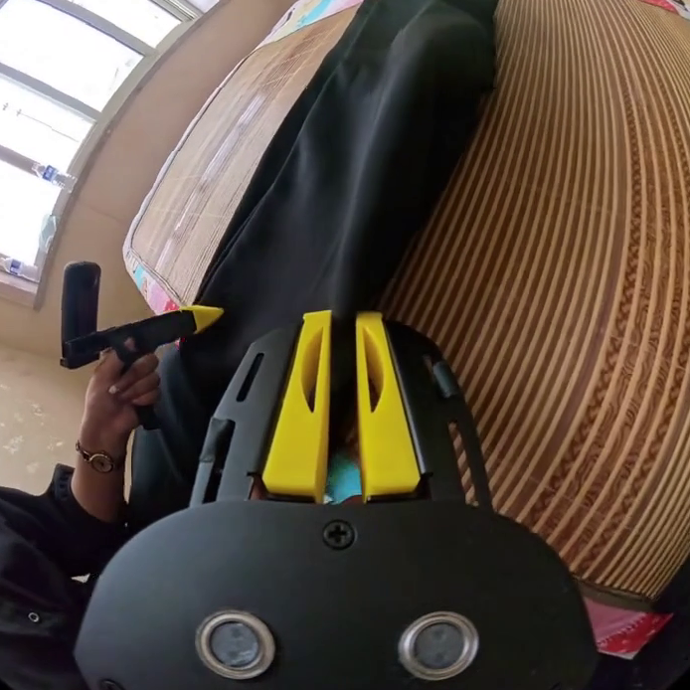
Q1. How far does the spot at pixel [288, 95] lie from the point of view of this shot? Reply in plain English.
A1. Depth: 365 millimetres.

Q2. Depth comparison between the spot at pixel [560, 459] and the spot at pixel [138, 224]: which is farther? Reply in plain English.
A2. The spot at pixel [138, 224], it's more distant.

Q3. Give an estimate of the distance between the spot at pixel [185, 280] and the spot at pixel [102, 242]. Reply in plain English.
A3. About 1122 millimetres, straight-line.

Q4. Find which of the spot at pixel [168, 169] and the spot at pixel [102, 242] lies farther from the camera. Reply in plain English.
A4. Farther: the spot at pixel [102, 242]

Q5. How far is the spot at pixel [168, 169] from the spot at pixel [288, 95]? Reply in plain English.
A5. It comes to 542 millimetres.

